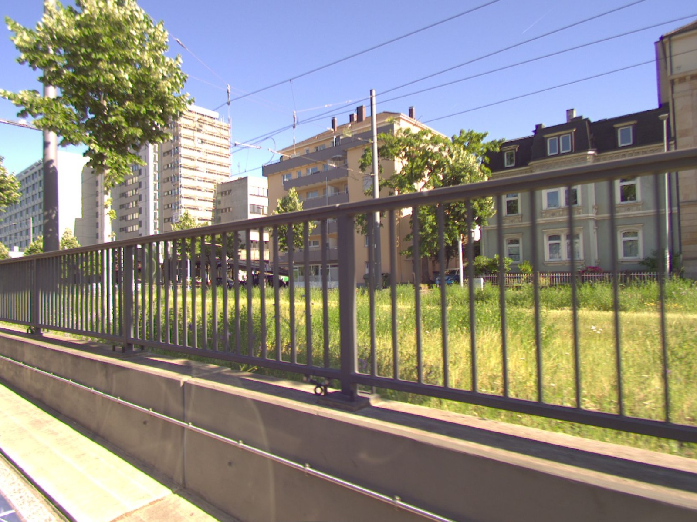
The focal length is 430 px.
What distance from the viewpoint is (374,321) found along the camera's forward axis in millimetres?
6749

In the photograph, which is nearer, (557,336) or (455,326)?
(557,336)

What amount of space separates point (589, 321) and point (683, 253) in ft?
28.0

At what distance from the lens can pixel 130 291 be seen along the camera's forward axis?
365 centimetres

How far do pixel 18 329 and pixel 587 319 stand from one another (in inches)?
412

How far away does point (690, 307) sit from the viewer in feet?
4.76

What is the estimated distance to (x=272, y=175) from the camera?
176 ft

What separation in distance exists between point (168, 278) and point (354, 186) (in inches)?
1642

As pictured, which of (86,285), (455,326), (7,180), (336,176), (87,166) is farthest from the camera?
(336,176)

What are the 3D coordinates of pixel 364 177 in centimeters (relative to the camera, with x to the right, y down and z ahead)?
(156, -812, 4351)

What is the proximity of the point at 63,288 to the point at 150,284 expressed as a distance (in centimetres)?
193

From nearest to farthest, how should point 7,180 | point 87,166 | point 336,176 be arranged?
point 87,166
point 7,180
point 336,176

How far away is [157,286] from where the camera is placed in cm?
334

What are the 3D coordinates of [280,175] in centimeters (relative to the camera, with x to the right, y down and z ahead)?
(-840, -1025, 5311)

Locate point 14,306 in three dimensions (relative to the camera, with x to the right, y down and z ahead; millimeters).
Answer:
(-4732, 620, 5813)

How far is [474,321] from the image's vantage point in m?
6.42

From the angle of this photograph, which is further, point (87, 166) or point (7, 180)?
point (7, 180)

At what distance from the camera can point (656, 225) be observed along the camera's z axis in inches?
1207

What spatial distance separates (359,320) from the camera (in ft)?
23.6

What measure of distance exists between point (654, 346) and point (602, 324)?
124 inches

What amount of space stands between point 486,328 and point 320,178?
42543mm

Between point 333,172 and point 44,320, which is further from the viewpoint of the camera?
point 333,172

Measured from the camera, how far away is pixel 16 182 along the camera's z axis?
13934 mm
